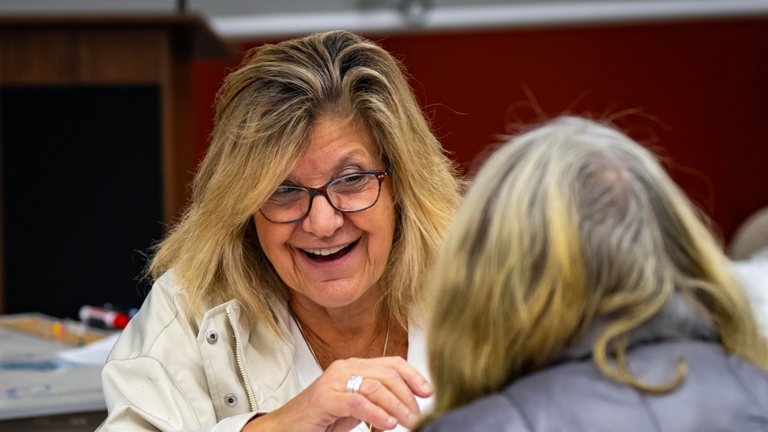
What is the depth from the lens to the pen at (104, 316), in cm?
542.6
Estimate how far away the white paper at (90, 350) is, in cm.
495.3
